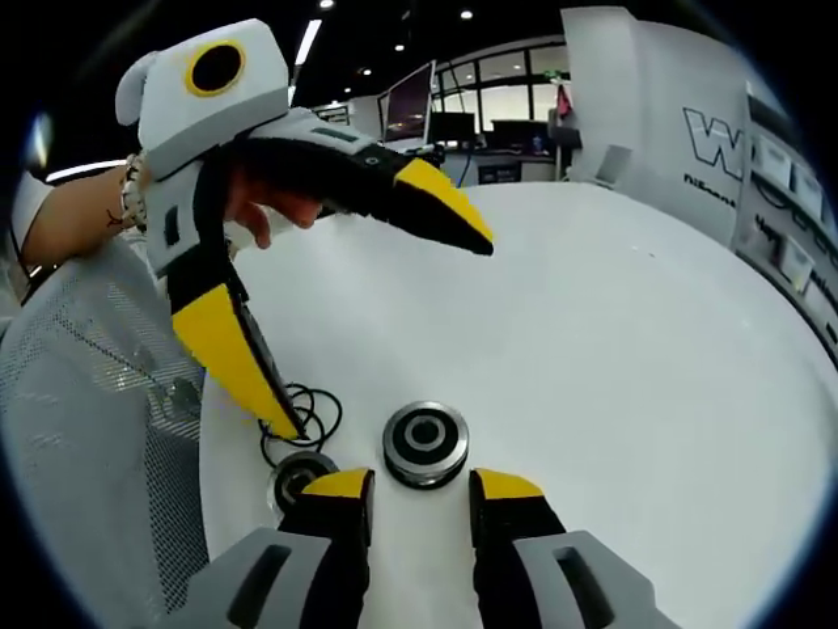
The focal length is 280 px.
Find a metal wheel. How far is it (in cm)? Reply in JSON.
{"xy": [427, 443], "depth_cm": 12.2}
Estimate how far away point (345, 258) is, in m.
0.327
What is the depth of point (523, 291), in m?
0.245
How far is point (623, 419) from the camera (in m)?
0.135
